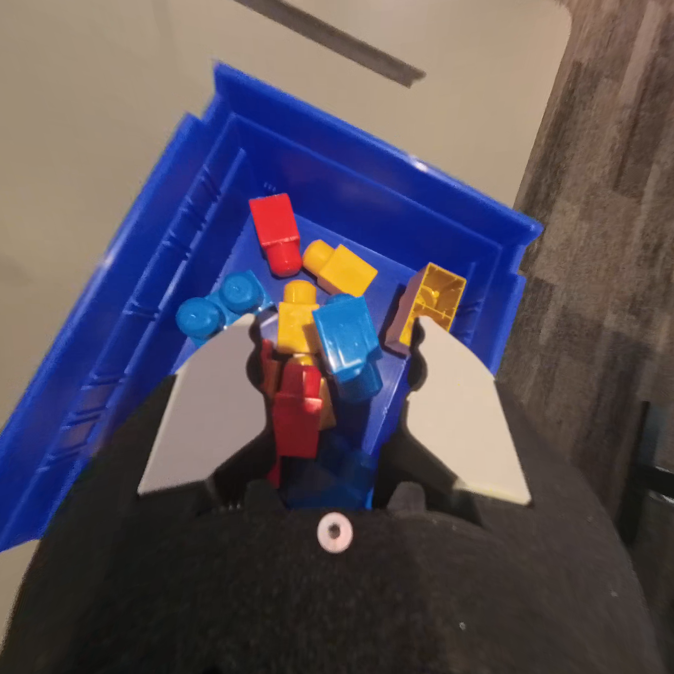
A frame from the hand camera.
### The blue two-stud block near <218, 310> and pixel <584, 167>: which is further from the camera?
Pixel <584, 167>

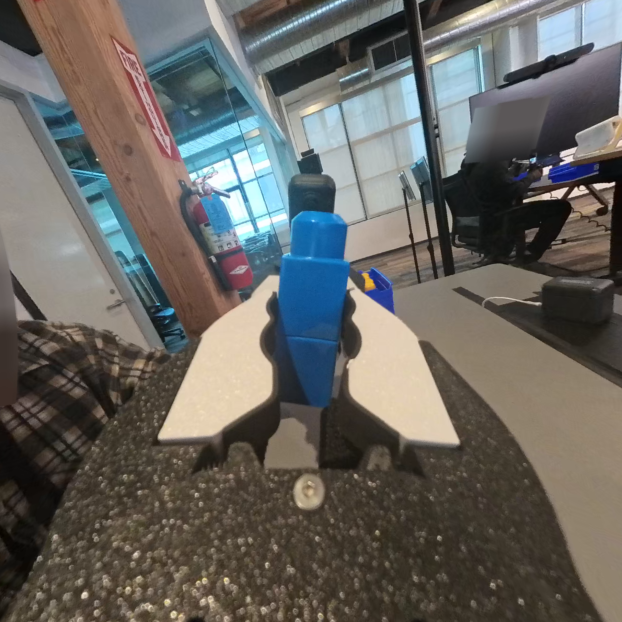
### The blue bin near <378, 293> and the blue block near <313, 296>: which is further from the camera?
The blue bin

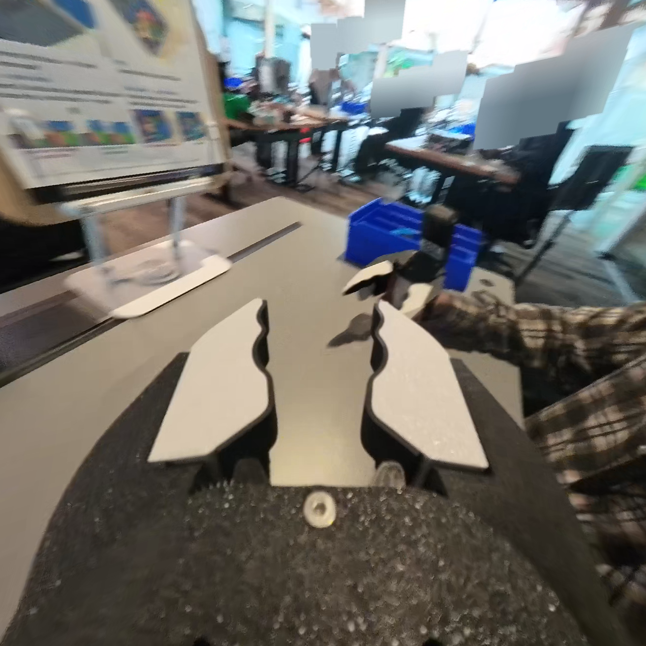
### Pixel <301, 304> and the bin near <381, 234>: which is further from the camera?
The bin near <381, 234>

